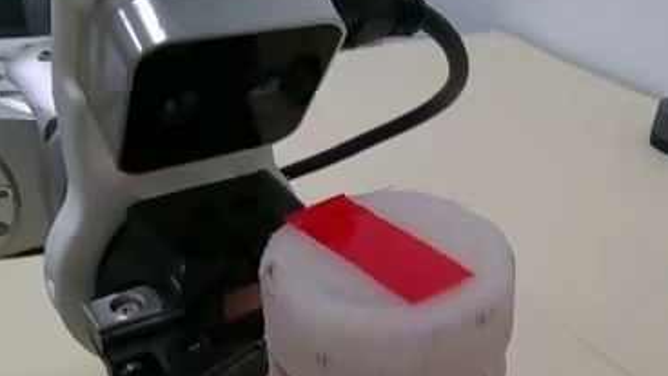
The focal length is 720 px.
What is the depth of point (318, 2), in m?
0.140
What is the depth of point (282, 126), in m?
0.164
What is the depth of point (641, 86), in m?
0.786
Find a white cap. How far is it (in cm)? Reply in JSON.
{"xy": [349, 340], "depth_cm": 10.4}
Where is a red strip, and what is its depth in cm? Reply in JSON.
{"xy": [398, 258], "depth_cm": 11.7}
